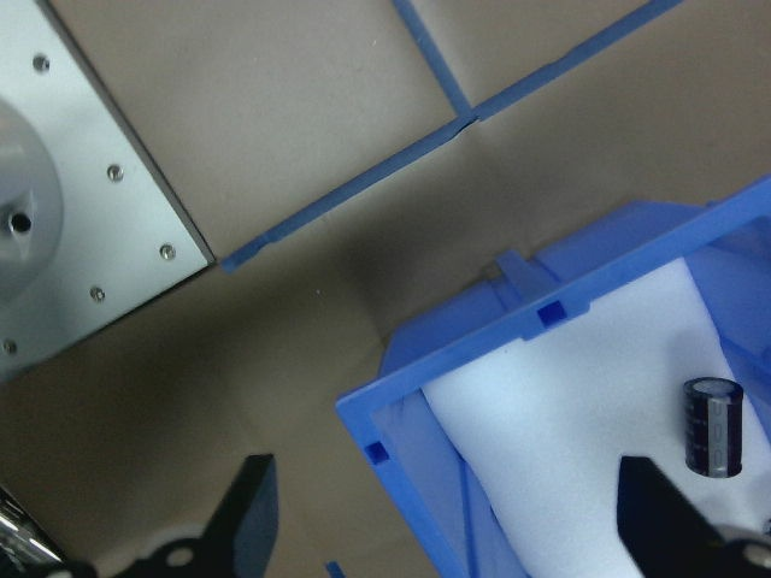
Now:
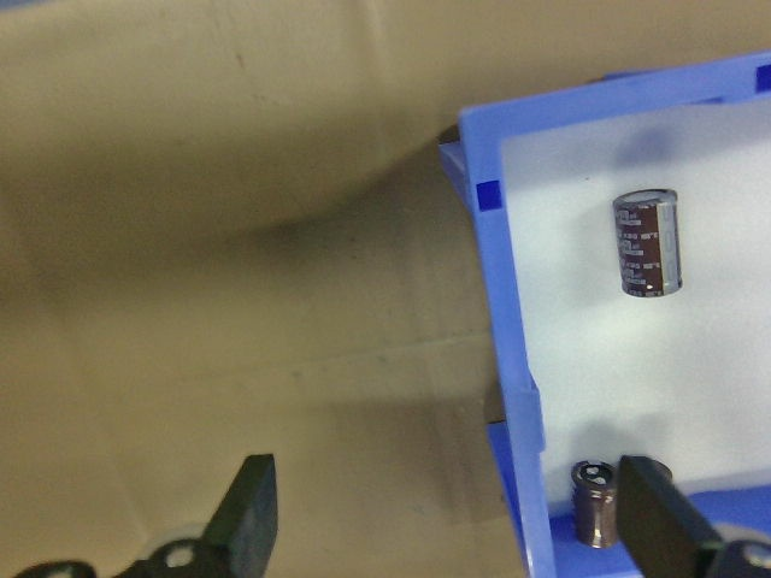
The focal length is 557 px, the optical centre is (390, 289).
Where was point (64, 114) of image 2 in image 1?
[632, 146]
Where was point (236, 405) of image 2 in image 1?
out of view
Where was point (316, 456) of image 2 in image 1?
out of view
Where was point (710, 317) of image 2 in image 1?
out of view
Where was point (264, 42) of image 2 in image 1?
out of view
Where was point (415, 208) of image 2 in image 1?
out of view
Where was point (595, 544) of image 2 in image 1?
out of view
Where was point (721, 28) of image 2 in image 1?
out of view
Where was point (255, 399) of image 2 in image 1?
out of view
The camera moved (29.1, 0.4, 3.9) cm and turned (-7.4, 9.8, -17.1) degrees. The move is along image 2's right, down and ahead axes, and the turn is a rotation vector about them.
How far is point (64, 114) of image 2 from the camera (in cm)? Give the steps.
In image 1: (632, 146)
Lens distortion: small
Without the rotation = (632, 146) rotated by (7.4, -9.8, 17.1) degrees = (573, 142)
Parallax in x = 573 - 64 = 509 px
Pixels from centre = 573 - 390 = 183 px
Depth = (focal length · move right - pixels from centre · move ahead) / parallax = (557 · 29.1 - 183 · 3.9) / 509 = (16208.7 - 713.7) / 509 = 15495 / 509 = 30.4 cm
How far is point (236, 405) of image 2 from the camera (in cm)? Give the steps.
In image 1: out of view, so can't triangulate
Estimated depth ≈ 36.6 cm
